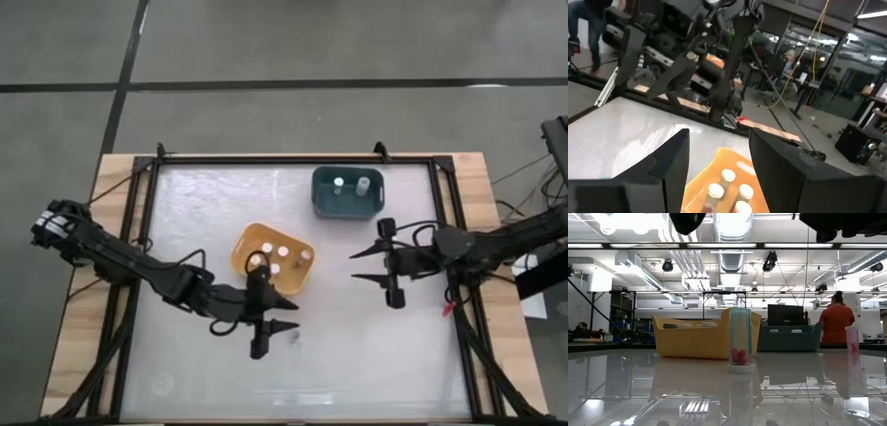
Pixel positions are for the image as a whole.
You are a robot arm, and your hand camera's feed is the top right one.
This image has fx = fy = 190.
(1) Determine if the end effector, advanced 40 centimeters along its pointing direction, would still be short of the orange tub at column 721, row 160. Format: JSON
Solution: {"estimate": false}
